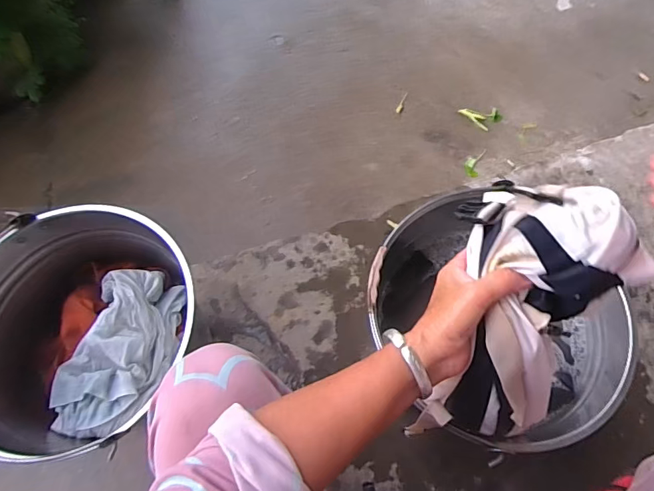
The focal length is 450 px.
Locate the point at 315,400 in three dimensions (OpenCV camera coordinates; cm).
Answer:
(-0.9, 12.0, 34.5)

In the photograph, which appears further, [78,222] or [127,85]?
[127,85]

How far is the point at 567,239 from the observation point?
0.339 meters

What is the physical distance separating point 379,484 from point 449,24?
3.934 ft

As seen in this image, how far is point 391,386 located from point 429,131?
90.2 cm

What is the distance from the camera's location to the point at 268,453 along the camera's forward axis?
0.312 metres

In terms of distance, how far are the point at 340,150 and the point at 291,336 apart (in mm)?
488

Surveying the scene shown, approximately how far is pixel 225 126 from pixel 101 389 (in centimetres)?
74.2

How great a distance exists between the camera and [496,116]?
3.685 ft

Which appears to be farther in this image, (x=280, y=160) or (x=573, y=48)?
(x=573, y=48)

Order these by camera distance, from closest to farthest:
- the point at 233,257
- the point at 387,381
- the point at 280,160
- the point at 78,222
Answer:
the point at 387,381, the point at 78,222, the point at 233,257, the point at 280,160

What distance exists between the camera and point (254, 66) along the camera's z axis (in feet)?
4.044

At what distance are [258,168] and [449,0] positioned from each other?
0.811 meters

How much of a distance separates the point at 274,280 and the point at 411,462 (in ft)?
1.353

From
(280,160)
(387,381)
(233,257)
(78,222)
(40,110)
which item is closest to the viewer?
(387,381)

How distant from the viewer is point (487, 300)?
35.2 cm

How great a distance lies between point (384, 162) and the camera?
3.587 feet

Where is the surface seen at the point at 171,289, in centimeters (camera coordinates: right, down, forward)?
(-25.4, 7.1, 73.0)

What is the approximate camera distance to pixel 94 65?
1285 millimetres

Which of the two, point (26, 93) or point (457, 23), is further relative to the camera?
point (457, 23)

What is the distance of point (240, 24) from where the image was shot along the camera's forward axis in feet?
4.276

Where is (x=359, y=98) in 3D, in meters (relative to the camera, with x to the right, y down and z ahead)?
(0.086, -0.385, 1.166)

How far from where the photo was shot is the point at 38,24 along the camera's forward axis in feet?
3.703
